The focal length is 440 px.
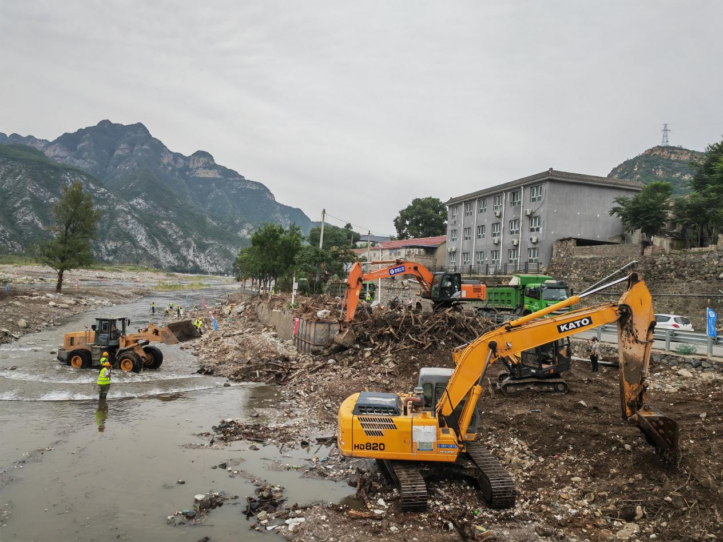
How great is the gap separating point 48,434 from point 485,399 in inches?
502

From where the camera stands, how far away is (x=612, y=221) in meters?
40.2

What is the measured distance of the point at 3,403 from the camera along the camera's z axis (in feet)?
48.3

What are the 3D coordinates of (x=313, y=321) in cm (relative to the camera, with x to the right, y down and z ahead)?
(-238, 250, 2198)

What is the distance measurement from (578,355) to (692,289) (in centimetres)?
1246

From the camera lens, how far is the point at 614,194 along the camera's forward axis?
40.4m

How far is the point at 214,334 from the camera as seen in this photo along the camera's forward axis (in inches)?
1194

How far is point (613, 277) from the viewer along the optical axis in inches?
1276

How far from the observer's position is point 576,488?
8.93 meters

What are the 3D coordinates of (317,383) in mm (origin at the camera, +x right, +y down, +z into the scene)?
(-1792, 4567, 17812)

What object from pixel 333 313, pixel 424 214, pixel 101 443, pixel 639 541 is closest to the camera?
pixel 639 541

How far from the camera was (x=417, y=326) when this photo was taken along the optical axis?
20.0 metres

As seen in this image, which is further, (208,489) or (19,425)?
(19,425)

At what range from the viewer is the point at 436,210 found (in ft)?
255

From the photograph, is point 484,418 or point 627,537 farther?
point 484,418

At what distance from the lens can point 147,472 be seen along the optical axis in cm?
991

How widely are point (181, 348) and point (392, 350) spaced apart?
580 inches

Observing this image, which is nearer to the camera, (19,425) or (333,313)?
(19,425)

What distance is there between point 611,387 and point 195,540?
13.3 m

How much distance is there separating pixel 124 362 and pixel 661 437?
65.7 ft

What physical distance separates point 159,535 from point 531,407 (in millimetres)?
10290

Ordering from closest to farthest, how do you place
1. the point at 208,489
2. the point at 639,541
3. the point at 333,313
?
the point at 639,541 → the point at 208,489 → the point at 333,313

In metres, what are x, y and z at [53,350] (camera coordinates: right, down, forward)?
(-16.32, 4.23, 23.34)
